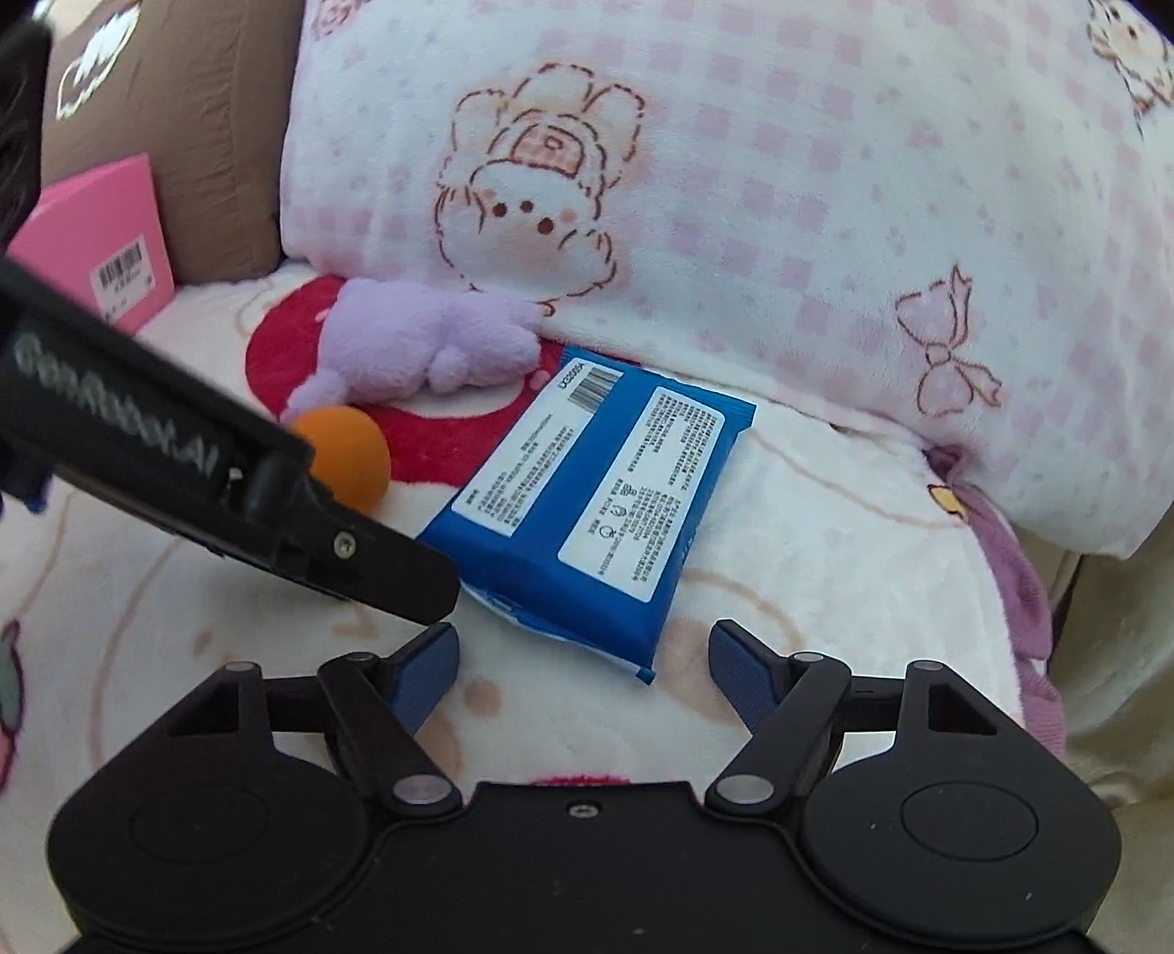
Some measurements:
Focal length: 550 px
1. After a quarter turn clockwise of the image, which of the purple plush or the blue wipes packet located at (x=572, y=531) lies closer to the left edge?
the blue wipes packet
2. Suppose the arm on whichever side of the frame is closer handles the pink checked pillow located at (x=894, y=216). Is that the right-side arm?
yes
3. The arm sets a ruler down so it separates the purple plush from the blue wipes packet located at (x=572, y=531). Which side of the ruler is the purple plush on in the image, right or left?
left
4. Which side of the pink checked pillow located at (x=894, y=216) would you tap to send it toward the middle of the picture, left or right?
right
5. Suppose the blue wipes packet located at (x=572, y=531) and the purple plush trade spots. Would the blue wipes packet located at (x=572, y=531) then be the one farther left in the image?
yes
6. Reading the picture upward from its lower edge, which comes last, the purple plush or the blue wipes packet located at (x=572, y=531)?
the purple plush
